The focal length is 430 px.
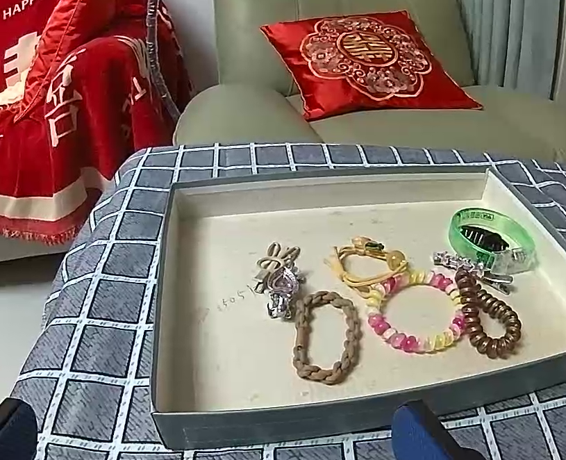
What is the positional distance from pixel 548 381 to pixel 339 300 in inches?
5.57

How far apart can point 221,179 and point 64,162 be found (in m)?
0.578

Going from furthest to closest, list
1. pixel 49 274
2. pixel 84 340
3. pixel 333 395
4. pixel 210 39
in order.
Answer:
1. pixel 210 39
2. pixel 49 274
3. pixel 84 340
4. pixel 333 395

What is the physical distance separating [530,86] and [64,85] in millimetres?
1222

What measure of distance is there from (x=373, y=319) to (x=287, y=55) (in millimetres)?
883

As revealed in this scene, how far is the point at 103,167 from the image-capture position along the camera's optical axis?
81.8cm

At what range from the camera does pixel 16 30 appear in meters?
1.132

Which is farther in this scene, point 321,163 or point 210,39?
point 210,39

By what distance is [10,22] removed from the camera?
112.0 centimetres

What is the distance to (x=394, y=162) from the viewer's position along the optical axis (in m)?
0.453

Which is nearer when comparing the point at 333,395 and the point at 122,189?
the point at 333,395

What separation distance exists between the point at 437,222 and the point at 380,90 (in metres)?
0.602

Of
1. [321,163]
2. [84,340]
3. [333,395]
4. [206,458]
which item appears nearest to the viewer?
[206,458]

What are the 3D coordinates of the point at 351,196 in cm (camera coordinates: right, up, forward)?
(5.9, 2.8, 36.2)

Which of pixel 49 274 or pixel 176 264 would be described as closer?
pixel 176 264

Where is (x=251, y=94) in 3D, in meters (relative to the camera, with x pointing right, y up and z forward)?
(-0.057, 0.278, 0.847)

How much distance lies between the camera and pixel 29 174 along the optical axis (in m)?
0.801

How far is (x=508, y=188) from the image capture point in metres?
0.345

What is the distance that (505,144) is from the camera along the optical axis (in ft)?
2.436

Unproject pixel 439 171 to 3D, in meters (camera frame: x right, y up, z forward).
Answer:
(0.141, 0.054, 0.366)

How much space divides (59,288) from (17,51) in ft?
4.118

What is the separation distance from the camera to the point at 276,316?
253 mm

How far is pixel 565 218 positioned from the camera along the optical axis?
0.367m
